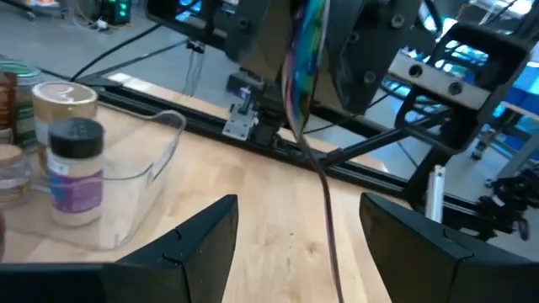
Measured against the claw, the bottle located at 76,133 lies left.
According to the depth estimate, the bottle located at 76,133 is 251 millimeters from the camera.
